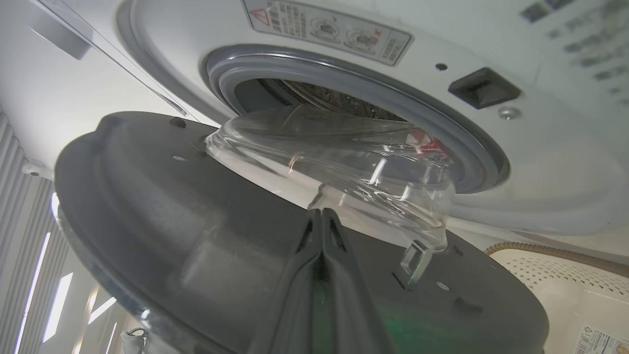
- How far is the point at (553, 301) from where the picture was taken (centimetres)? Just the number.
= 38.1
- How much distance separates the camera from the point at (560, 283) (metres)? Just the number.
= 0.358
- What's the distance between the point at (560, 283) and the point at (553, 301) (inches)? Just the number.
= 2.0
